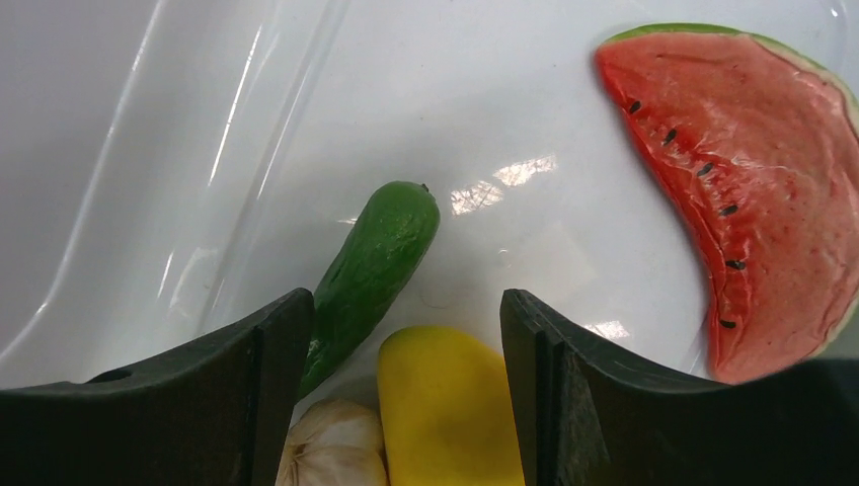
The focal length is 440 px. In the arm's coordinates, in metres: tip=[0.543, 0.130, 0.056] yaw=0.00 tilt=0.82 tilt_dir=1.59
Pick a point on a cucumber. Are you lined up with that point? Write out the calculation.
Cucumber: at (386, 245)
Going straight down, the gripper lands at: (406, 293)
Gap right in the picture ≈ -0.006 m
Gap up in the picture ≈ 0.017 m
Picture right, in the arm's axes = (cos(yaw), sin(yaw)) = (cos(0.00), sin(0.00)) = (1.000, 0.000)
Picture up, in the arm's axes = (-sin(yaw), cos(yaw)) = (0.000, 1.000)
Move = gap right × picture right + gap up × picture up = -0.006 × (1.000, 0.000) + 0.017 × (0.000, 1.000) = (-0.006, 0.017) m
Goal = tip + move = (0.543, 0.130) + (-0.006, 0.017) = (0.537, 0.147) m
Length of the move = √((-0.006)² + 0.017²) = 0.018 m
Lined up (within 0.02 m)? 0.018 < 0.02, so yes
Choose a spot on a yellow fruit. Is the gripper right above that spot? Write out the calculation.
Yellow fruit: at (449, 427)
Going straight down, the gripper lands at: (406, 293)
Gap right in the picture ≈ 0.014 m
Gap up in the picture ≈ -0.040 m
Picture right, in the arm's axes = (cos(yaw), sin(yaw)) = (cos(0.00), sin(0.00)) = (1.000, 0.000)
Picture up, in the arm's axes = (-sin(yaw), cos(yaw)) = (0.000, 1.000)
Move = gap right × picture right + gap up × picture up = 0.014 × (1.000, 0.000) + (-0.040) × (0.000, 1.000) = (0.014, -0.040) m
Goal = tip + move = (0.543, 0.130) + (0.014, -0.040) = (0.557, 0.090) m
Length of the move = √(0.014² + (-0.040)²) = 0.042 m
Lined up (within 0.02 m)? 0.042 ≥ 0.02, so no
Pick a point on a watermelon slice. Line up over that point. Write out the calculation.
Watermelon slice: at (740, 115)
Going straight down, the gripper lands at: (406, 293)
Gap right in the picture ≈ 0.119 m
Gap up in the picture ≈ 0.063 m
Picture right, in the arm's axes = (cos(yaw), sin(yaw)) = (cos(0.00), sin(0.00)) = (1.000, 0.000)
Picture up, in the arm's axes = (-sin(yaw), cos(yaw)) = (0.000, 1.000)
Move = gap right × picture right + gap up × picture up = 0.119 × (1.000, 0.000) + 0.063 × (0.000, 1.000) = (0.119, 0.063) m
Goal = tip + move = (0.543, 0.130) + (0.119, 0.063) = (0.662, 0.193) m
Length of the move = √(0.119² + 0.063²) = 0.135 m
Already lined up (within 0.02 m)? 0.135 ≥ 0.02, so no
